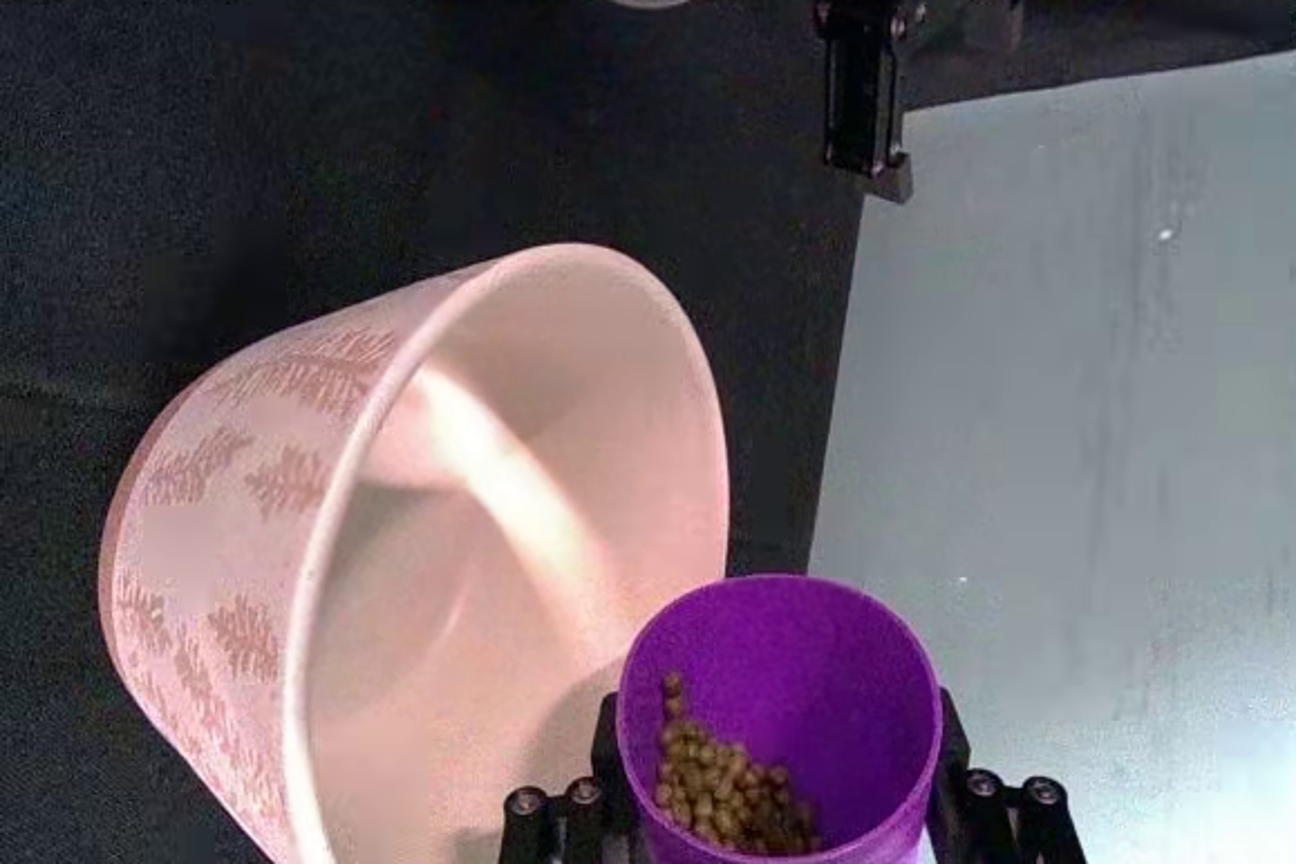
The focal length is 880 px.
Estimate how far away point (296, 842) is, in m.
0.119
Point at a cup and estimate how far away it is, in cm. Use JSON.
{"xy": [777, 692], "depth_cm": 17.0}
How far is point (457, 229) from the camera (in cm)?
24.0
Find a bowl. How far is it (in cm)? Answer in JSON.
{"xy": [672, 341], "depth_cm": 20.4}
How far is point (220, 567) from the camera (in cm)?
12.8
